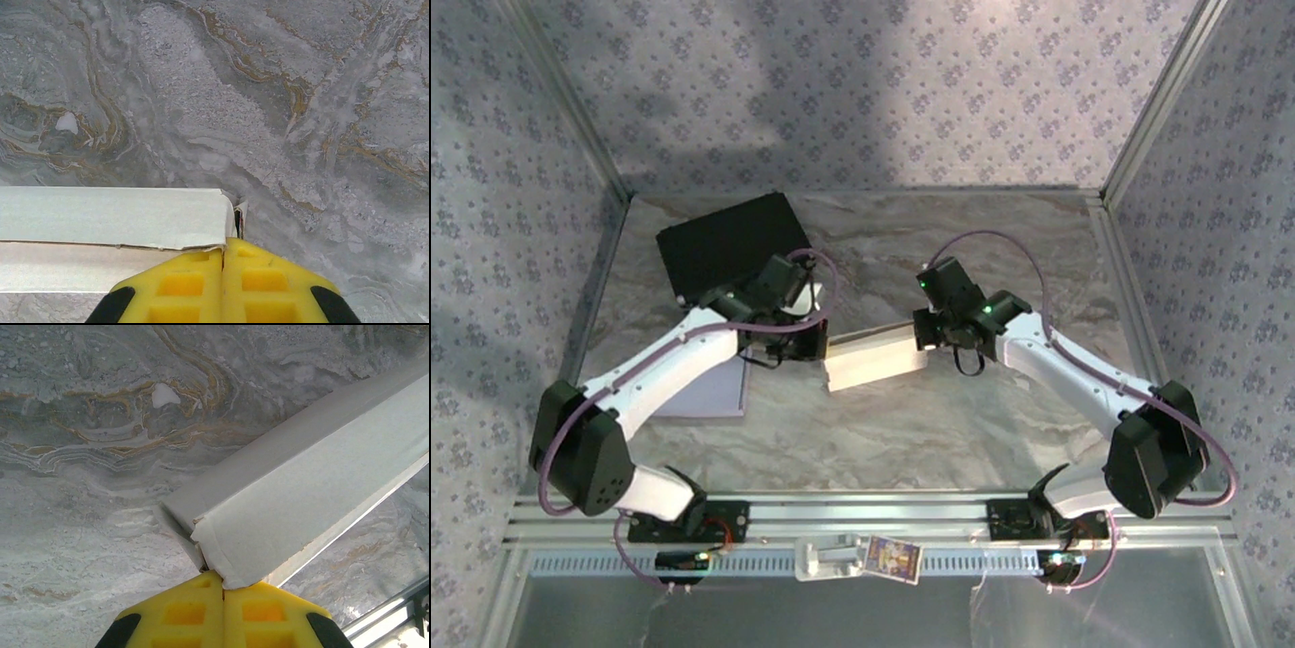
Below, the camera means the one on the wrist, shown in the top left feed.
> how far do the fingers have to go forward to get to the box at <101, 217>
The box at <101, 217> is 1.1 centimetres ahead.
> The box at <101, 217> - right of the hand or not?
nope
